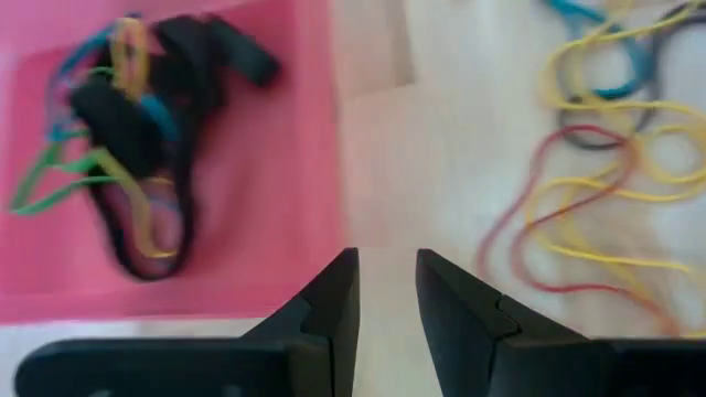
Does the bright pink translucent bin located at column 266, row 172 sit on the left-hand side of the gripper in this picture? Yes.
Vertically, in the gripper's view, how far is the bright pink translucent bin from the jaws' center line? Just 0.004 m up.
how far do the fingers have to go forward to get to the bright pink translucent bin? About 0.091 m along the axis.
